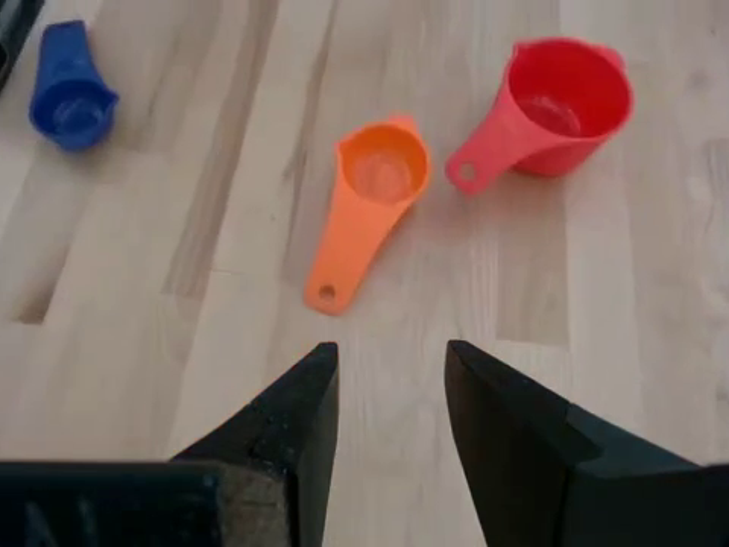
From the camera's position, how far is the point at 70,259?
305 millimetres

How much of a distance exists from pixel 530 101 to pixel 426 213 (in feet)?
0.414

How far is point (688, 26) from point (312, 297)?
1.319 feet

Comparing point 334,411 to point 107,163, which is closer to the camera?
point 334,411

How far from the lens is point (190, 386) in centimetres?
28.5

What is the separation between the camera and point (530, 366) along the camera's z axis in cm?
30.9

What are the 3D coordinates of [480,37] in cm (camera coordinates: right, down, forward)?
(9.4, -19.2, 40.3)

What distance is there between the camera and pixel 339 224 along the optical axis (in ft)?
1.004

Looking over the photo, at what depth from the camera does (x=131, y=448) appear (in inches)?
10.61

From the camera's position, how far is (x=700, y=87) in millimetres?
405

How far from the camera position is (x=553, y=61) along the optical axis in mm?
349

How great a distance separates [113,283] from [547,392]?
292 millimetres

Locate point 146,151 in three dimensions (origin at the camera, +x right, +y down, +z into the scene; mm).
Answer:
(-154, -86, 338)

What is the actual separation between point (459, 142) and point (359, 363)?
180 millimetres

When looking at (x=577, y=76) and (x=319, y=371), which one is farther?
(x=577, y=76)

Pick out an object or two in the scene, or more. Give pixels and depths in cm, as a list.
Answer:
- orange cup (371, 192): 33.5 cm
- red cup (556, 99): 37.1 cm

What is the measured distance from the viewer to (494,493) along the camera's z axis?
80mm

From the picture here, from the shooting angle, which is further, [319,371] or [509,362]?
[509,362]
